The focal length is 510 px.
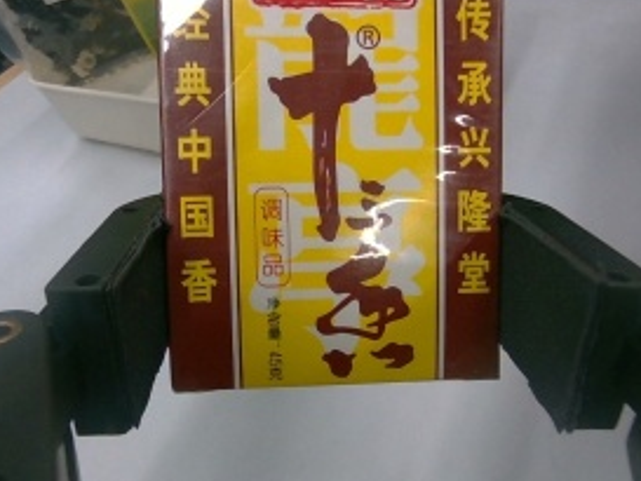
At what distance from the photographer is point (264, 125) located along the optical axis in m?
0.083

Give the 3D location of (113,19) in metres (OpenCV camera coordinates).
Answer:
(-0.122, -0.130, 0.295)

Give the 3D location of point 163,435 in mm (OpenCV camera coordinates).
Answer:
(-60, 75, 190)

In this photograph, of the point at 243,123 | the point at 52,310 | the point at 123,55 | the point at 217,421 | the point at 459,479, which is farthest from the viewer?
the point at 123,55

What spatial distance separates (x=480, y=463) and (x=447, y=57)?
0.134 meters

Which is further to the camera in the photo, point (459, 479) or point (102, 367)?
point (459, 479)

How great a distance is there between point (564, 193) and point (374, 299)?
0.620 ft

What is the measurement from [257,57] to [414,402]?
14.2 centimetres

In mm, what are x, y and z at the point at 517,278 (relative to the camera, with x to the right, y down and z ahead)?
(31, 6, 82)

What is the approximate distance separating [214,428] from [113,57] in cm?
23.8

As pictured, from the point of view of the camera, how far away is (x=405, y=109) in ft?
0.284

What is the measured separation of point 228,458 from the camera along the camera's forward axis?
18.0 centimetres

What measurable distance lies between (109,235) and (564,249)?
67mm

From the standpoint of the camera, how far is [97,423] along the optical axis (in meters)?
0.068

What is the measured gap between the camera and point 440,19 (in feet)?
0.286

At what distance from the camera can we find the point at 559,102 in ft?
0.932

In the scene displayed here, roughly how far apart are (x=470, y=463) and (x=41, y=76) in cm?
31.8

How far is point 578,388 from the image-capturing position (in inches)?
2.71

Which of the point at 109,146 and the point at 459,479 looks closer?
the point at 459,479

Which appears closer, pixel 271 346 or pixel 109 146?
pixel 271 346

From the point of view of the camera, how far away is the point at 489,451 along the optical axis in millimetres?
169

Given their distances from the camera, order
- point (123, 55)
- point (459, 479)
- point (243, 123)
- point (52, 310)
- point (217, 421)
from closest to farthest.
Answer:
point (52, 310), point (243, 123), point (459, 479), point (217, 421), point (123, 55)

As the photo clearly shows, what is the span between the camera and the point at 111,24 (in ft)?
0.972
